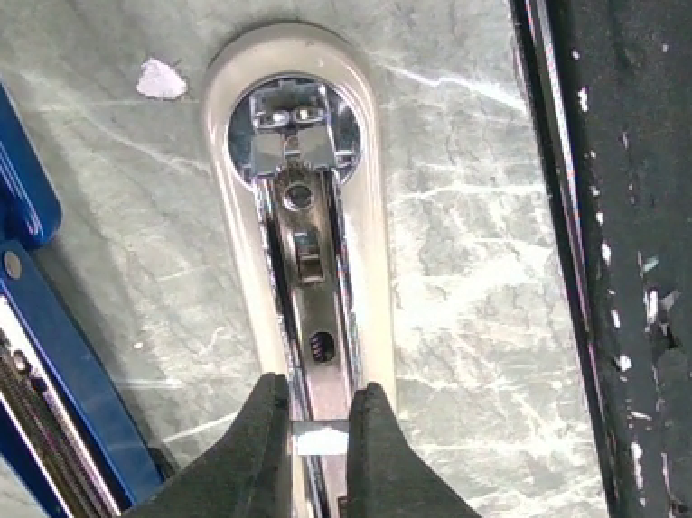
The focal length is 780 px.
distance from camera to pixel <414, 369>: 21.0 cm
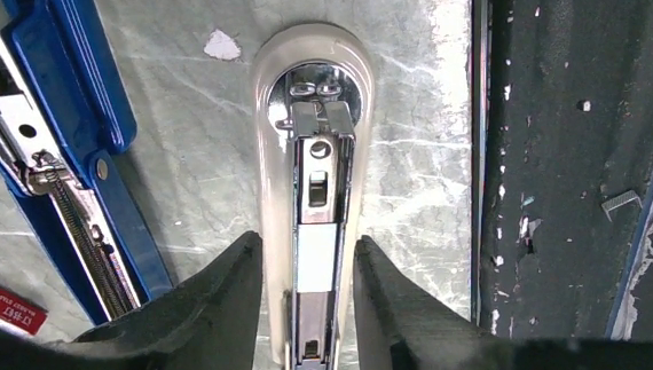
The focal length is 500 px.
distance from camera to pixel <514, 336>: 24.4 cm
